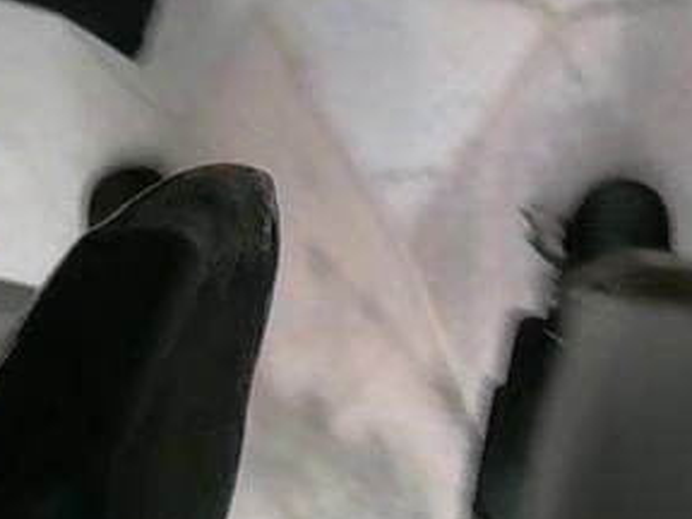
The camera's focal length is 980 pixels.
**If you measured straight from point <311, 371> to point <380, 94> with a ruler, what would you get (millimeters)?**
The straight-line distance between point <311, 371> and point <380, 94> is 192 mm.

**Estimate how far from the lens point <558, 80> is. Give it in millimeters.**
The z-distance from the camera to point <558, 80> is 601 mm.

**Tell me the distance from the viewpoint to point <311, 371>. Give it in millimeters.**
In camera coordinates, point <311, 371> has a depth of 675 mm.

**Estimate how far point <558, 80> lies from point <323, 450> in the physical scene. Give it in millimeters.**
The Euclidean distance from point <323, 450> to point <558, 80> measures 294 mm.

